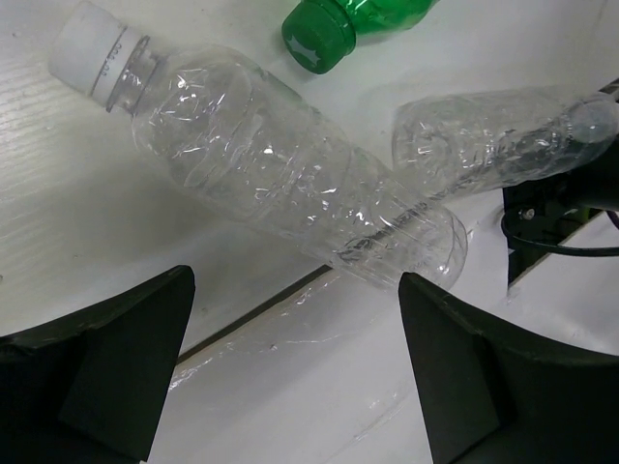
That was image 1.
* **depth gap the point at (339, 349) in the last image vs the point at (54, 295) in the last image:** 9.6 cm
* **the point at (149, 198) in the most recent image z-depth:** 18.5 cm
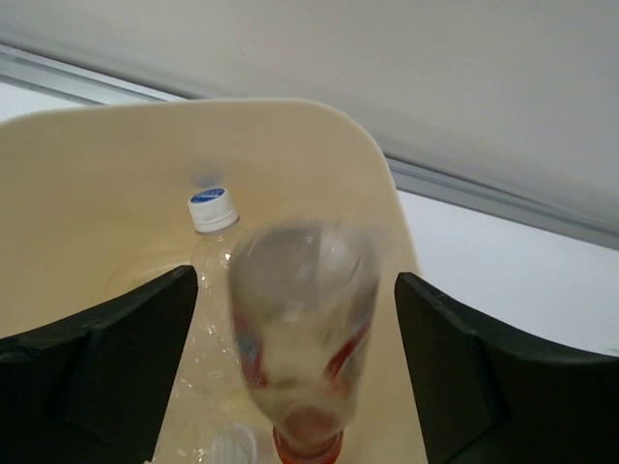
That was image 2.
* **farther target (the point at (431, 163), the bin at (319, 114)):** the point at (431, 163)
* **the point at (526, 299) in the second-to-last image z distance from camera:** 38.6 cm
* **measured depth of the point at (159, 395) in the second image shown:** 11.7 cm
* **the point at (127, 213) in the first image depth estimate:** 18.2 cm
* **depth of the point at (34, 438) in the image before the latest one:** 7.0 cm
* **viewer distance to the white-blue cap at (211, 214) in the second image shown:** 26.0 cm
